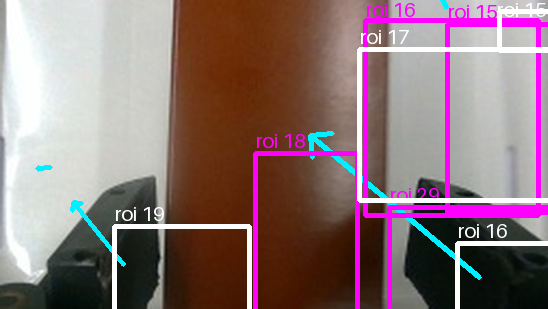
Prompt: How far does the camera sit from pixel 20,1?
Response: Around 0.149 metres.

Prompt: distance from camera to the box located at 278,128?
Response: Around 0.102 metres.

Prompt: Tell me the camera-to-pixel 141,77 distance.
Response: Around 0.153 metres.

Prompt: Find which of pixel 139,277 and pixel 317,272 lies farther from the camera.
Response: Pixel 317,272.

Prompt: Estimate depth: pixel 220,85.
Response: Around 0.101 metres.

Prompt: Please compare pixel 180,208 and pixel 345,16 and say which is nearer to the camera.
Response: Pixel 180,208.

